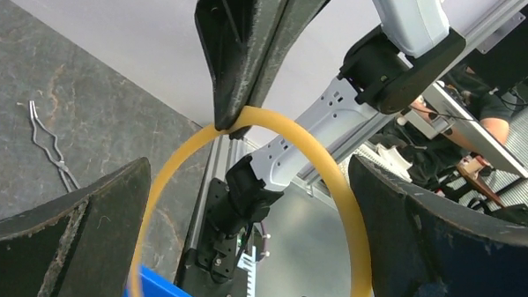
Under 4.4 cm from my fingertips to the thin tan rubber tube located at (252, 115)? yes
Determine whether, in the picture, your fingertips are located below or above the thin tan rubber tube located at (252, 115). below
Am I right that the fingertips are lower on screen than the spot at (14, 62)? yes
